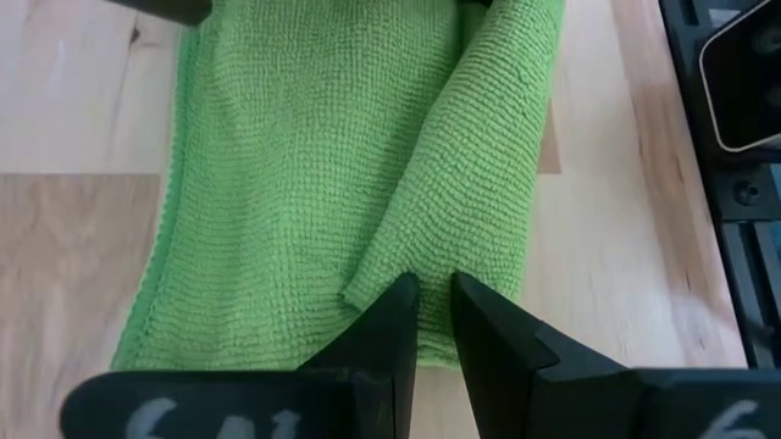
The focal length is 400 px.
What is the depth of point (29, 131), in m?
0.116
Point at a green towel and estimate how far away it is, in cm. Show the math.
Pixel: (359, 114)
Endpoints: (170, 184), (533, 184)
Span in pixels = 533 - 170 = 363 px
Actual span ≈ 10.6 cm
Distance = focal length × actual span / span in pixels = 400 × 10.6 / 363 = 11.7 cm
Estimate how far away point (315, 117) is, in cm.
11.7
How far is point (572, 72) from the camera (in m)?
0.144
